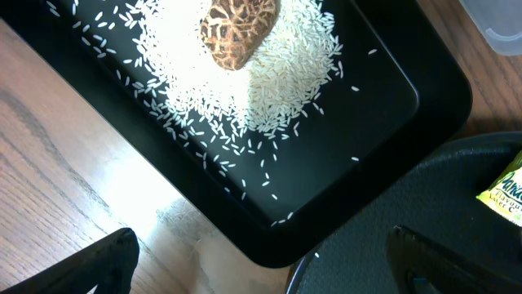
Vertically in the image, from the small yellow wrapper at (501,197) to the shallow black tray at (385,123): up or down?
up
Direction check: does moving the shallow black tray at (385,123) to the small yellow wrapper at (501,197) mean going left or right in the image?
right
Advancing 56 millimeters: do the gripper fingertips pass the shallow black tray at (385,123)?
nope
